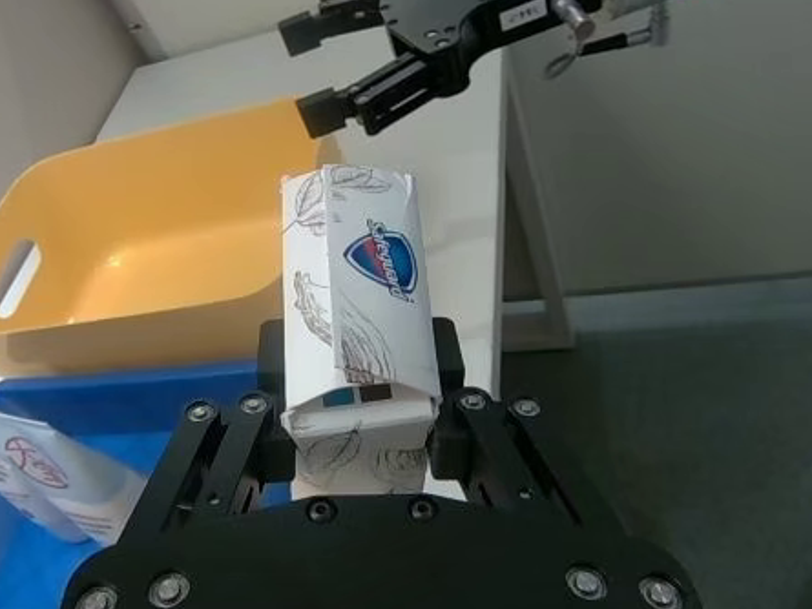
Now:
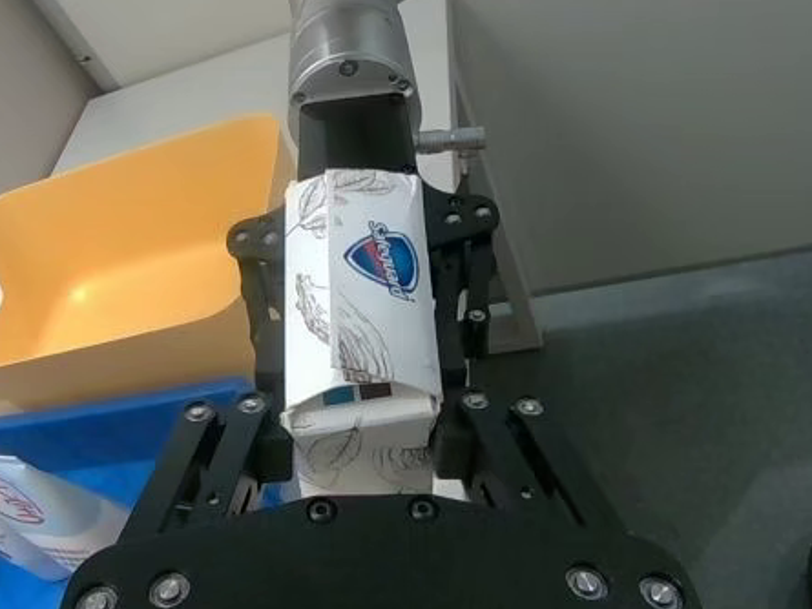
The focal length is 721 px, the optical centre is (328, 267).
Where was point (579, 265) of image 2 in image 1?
[617, 268]
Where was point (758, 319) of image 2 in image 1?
[798, 337]
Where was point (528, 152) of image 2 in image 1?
[574, 149]
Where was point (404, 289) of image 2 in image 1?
moved
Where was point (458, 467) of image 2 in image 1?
on the gripper
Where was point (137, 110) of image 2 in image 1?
[184, 82]
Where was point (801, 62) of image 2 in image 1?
out of view
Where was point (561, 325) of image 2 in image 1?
[593, 327]
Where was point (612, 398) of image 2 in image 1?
[640, 405]
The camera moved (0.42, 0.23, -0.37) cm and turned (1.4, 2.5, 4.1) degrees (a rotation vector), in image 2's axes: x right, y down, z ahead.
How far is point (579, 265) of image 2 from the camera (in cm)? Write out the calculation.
In image 1: (617, 268)
Lens distortion: small
With the camera's turn undone = (617, 268) rotated by (-1.4, -2.5, -4.1) degrees = (581, 266)
Disparity in x = 581 - 579 = 2 px, too small to triangulate
Estimated depth ≈ 119.9 cm
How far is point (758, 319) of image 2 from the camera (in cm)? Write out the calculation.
In image 1: (798, 337)
Lens distortion: small
With the camera's turn undone = (798, 337) rotated by (-1.4, -2.5, -4.1) degrees = (760, 321)
Disparity in x = 760 - 758 = 2 px, too small to triangulate
Estimated depth ≈ 124.2 cm
